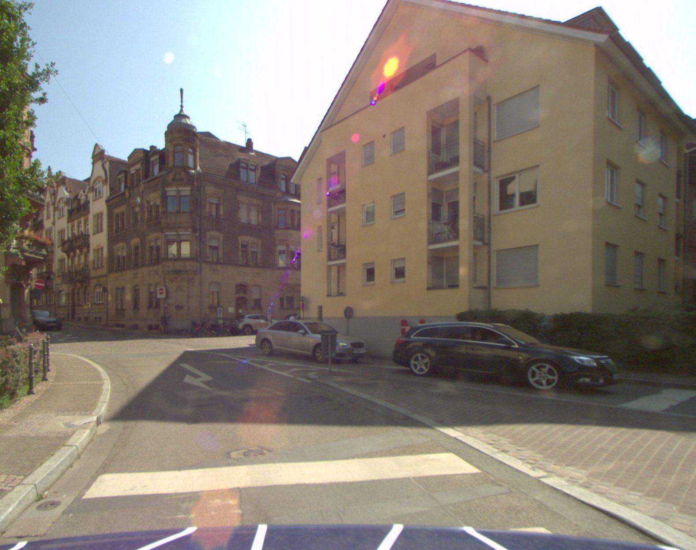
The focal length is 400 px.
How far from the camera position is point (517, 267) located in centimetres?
1640

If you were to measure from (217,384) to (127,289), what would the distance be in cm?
2767

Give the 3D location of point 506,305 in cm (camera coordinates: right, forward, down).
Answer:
(557, 1640, 123)

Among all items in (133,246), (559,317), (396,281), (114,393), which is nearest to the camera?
(114,393)

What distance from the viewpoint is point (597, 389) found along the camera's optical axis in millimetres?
8743

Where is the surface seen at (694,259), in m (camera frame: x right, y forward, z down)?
(16.64, 24.40, -0.50)

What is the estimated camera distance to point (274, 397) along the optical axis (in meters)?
7.82

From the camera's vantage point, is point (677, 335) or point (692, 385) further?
point (677, 335)

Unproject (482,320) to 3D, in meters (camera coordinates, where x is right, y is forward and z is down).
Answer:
(4.32, 14.78, 1.63)

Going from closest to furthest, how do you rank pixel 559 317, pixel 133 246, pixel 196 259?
pixel 559 317 → pixel 196 259 → pixel 133 246

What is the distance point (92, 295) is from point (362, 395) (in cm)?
3730

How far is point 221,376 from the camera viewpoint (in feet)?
33.8

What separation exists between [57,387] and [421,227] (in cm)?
1422

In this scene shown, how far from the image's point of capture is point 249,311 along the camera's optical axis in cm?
3198

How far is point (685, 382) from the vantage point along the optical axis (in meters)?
11.4

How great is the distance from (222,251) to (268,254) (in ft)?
15.2

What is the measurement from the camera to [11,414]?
5187mm

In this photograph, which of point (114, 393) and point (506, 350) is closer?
point (114, 393)

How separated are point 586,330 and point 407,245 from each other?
6924 millimetres

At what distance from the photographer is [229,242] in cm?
3098

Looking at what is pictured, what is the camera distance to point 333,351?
10412 mm

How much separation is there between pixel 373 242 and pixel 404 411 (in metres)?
12.9

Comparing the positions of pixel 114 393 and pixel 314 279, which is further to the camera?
pixel 314 279
